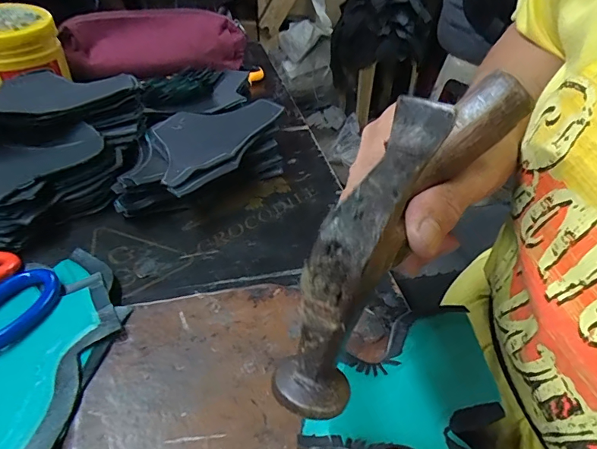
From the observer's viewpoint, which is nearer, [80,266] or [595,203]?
[595,203]

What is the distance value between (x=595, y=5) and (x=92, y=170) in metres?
0.341

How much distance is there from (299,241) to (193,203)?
0.103 metres

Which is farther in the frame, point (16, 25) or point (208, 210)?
point (16, 25)

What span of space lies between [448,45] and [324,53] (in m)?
0.787

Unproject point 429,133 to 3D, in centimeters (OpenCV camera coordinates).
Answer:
(4.6, -3.2, 15.1)

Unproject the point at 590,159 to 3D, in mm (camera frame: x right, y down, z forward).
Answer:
(124, -27, 183)

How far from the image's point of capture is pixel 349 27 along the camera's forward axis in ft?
5.428

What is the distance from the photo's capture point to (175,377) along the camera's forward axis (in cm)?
22.5

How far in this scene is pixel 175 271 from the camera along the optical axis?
313 millimetres

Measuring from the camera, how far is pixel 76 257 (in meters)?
0.319

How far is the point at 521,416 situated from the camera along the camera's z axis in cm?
24.5

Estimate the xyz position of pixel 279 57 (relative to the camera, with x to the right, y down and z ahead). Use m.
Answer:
(-0.082, -0.729, 1.895)

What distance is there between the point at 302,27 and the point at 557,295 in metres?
1.856

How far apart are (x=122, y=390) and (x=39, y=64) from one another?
15.86 inches

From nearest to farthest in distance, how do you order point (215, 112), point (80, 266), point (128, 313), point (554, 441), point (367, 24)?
point (554, 441), point (128, 313), point (80, 266), point (215, 112), point (367, 24)

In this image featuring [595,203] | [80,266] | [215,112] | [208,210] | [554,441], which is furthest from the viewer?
[215,112]

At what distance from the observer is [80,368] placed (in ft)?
0.733

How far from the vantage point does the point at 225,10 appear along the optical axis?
132.5 centimetres

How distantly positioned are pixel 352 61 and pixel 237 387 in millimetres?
1689

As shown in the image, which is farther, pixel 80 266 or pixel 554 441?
pixel 80 266

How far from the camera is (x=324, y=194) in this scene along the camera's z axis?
38.6cm

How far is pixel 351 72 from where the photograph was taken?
1.777 m
